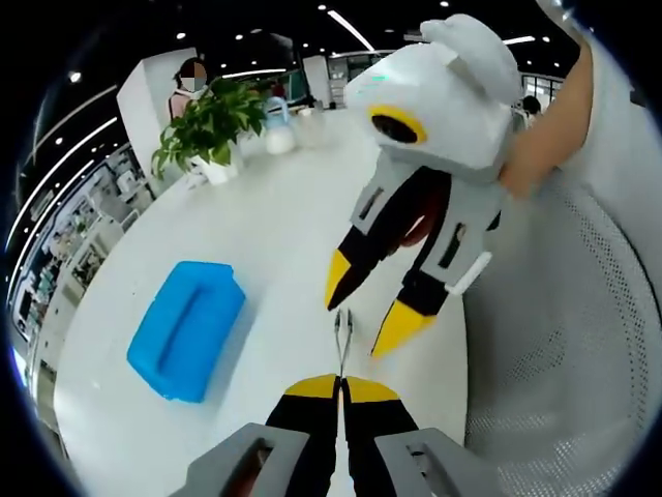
Q1. In terms of distance to the camera, which is greater: point <464, 274> or point <238, 94>?
A1. Point <238, 94>

Q2. Tell me the distance between the camera and the container @ <187, 326>.
A2. ~243 mm

Q3. Please give distance of the tweezers @ <342, 358> from the container @ <187, 326>.
A3. ~223 mm

Q4. What's the 3D distance point <464, 274> to point <192, 335>?
A4. ~309 mm

Q5. Would you say point <391, 292> sits under 190 mm away from the camera? Return a boolean.
A5. False

